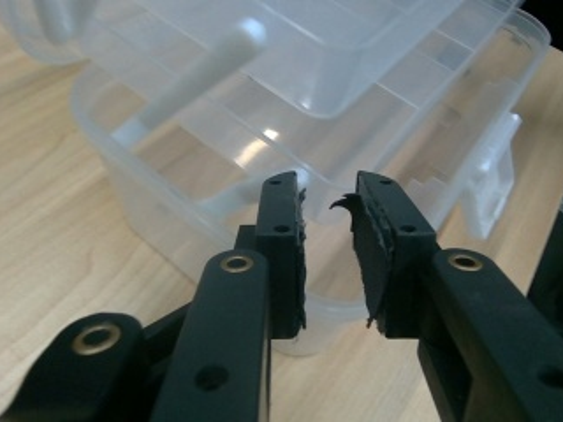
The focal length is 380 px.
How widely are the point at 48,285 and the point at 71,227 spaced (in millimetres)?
42

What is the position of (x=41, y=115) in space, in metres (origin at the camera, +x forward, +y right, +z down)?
(0.314, -0.193, -0.077)

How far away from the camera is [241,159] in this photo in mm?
312

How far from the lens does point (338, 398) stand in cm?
22.7

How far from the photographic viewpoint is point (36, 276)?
244mm

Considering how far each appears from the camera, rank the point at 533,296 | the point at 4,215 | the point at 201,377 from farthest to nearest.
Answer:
the point at 533,296
the point at 4,215
the point at 201,377

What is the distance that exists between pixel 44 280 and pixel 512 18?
408 mm

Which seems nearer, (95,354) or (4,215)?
(95,354)

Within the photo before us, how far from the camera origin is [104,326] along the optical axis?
0.063 meters

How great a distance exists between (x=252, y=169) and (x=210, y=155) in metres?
0.037

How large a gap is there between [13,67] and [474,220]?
39.1 centimetres

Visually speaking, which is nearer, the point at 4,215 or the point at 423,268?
the point at 423,268

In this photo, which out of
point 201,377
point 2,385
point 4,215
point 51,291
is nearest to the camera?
point 201,377

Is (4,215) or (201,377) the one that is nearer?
(201,377)

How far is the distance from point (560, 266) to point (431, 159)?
148mm

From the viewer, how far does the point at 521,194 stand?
0.337m

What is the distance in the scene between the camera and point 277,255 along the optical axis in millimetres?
83

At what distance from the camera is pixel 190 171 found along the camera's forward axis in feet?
0.994

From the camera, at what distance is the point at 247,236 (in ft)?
0.316

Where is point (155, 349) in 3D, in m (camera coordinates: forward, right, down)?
(0.069, -0.022, 0.025)

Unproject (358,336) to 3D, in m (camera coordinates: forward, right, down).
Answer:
(0.249, 0.051, 0.083)

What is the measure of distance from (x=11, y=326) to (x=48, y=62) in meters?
0.239

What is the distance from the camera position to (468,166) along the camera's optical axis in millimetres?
210
